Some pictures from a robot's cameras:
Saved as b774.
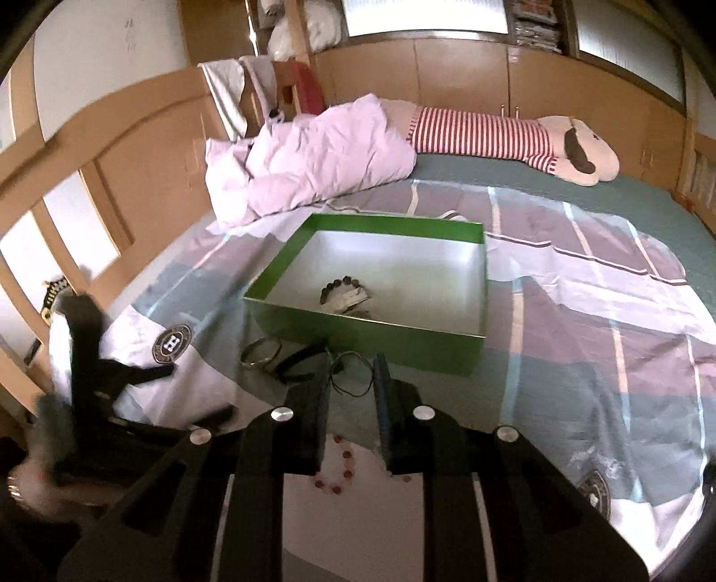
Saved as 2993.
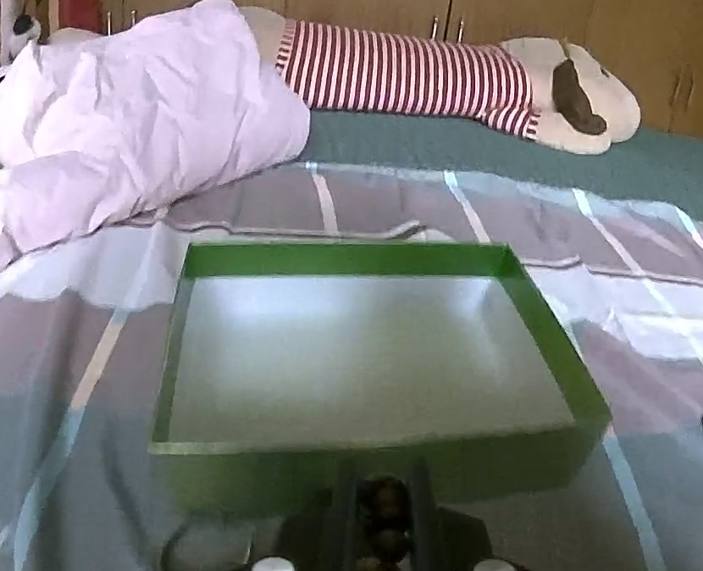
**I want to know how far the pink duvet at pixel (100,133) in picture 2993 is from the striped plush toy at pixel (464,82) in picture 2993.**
28.2 inches

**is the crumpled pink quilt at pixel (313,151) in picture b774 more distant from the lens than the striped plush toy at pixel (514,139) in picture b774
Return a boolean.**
False

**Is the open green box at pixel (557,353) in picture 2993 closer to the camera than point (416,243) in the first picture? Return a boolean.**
True

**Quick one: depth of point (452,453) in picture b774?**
2.2 inches

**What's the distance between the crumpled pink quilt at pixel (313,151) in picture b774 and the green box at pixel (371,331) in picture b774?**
20.3 inches

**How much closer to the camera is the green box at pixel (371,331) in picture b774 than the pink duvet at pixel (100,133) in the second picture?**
10.1 inches

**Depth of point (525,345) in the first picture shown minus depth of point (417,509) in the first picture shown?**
4.0 inches

